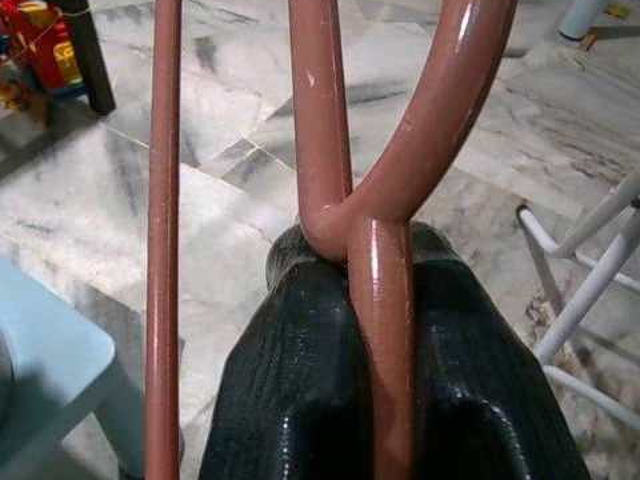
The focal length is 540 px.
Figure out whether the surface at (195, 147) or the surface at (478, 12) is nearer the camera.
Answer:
Should be the surface at (478, 12).
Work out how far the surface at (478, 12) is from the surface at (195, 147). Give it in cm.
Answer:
That's roughly 108.3 cm.
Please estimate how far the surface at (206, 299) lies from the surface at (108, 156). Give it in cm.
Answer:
38.7 cm or so.
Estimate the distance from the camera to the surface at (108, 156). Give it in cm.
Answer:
105.6 cm.
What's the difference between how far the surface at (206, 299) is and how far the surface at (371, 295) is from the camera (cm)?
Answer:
The surface at (206, 299) sits 81.4 cm further back.
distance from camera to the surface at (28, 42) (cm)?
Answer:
Looks like 106.1 cm.
